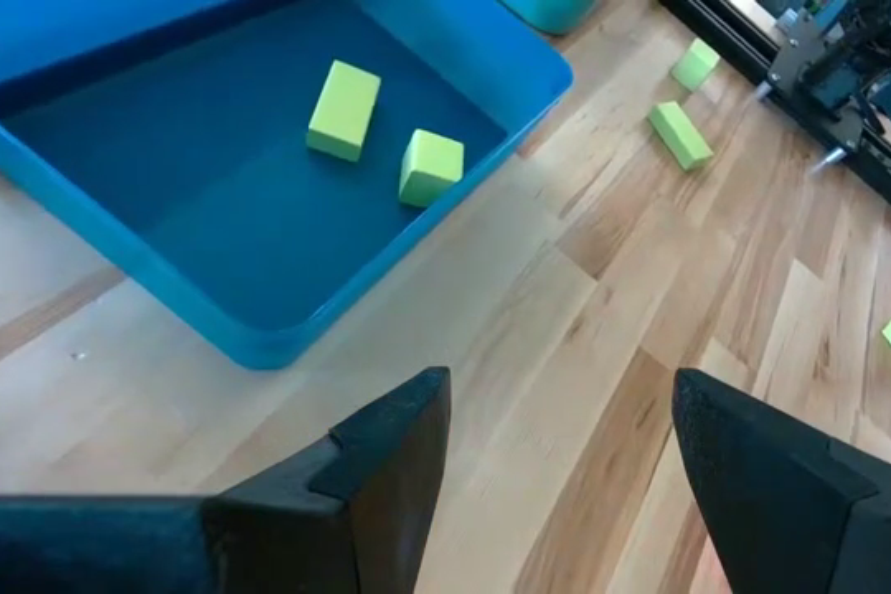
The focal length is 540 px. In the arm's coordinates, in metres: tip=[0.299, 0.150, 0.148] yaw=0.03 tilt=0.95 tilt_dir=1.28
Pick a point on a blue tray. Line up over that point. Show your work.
Blue tray: at (150, 114)
Where the gripper would land: (398, 516)
Error right in the picture ≈ -0.152 m
Error up in the picture ≈ 0.181 m
Picture right, in the arm's axes = (cos(yaw), sin(yaw)) = (cos(0.03), sin(0.03)) = (1.000, 0.030)
Picture up, in the arm's axes = (-sin(yaw), cos(yaw)) = (-0.030, 1.000)
Move = error right · picture right + error up · picture up = -0.152 · (1.000, 0.030) + 0.181 · (-0.030, 1.000) = (-0.157, 0.176) m
New position = tip + move = (0.299, 0.150) + (-0.157, 0.176) = (0.142, 0.326) m
Distance to move = √((-0.157)² + 0.176²) = 0.236 m
Lined up already (within 0.02 m)? 0.236 ≥ 0.02, so no
